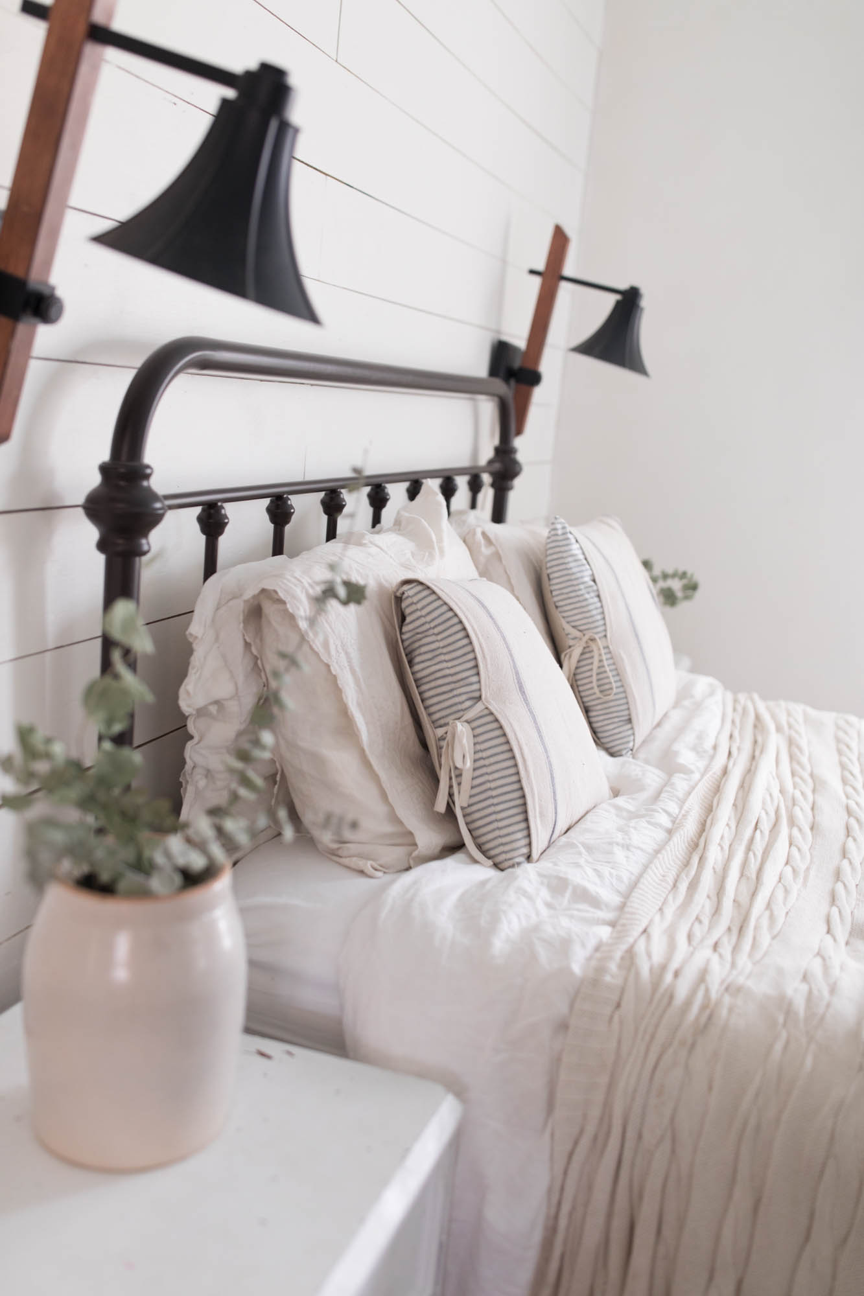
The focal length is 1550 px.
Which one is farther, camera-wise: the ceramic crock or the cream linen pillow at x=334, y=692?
The cream linen pillow
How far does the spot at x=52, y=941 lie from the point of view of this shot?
5.1 ft
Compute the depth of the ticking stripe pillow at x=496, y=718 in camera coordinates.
7.0 ft
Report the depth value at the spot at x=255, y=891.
6.8 ft
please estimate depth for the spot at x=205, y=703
6.8 ft
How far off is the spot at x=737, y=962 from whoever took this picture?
6.3 ft
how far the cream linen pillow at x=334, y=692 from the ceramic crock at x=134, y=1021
2.1 ft
